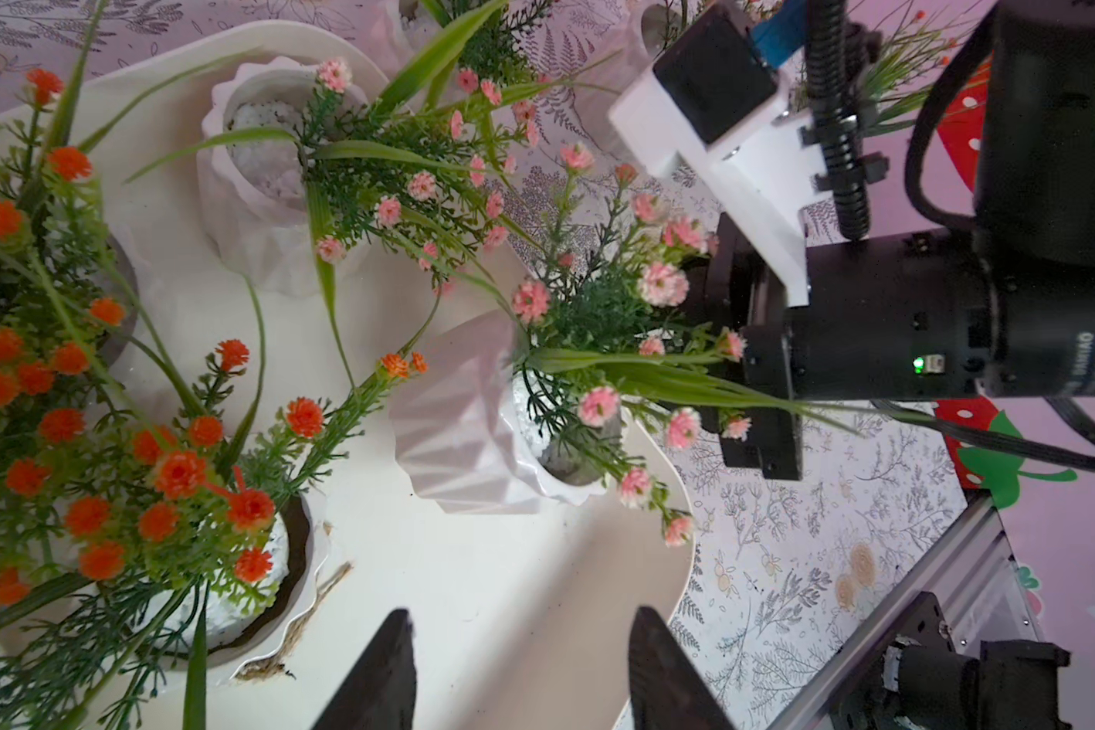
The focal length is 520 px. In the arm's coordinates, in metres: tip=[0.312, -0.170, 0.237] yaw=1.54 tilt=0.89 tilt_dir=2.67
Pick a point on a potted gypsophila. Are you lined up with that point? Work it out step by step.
Potted gypsophila: at (617, 342)
Spot straight below the gripper: (339, 551)
Error right in the picture ≈ 0.041 m
Error up in the picture ≈ 0.062 m
Picture right, in the arm's axes = (cos(yaw), sin(yaw)) = (cos(1.54), sin(1.54)) = (0.031, 1.000)
Picture up, in the arm's axes = (-sin(yaw), cos(yaw)) = (-1.000, 0.031)
Move = error right · picture right + error up · picture up = 0.041 · (0.031, 1.000) + 0.062 · (-1.000, 0.031) = (-0.061, 0.043) m
Goal = tip + move = (0.312, -0.170) + (-0.061, 0.043) = (0.251, -0.127) m
Length of the move = √((-0.061)² + 0.043²) = 0.075 m
Lined up (within 0.02 m)? 0.075 ≥ 0.02, so no
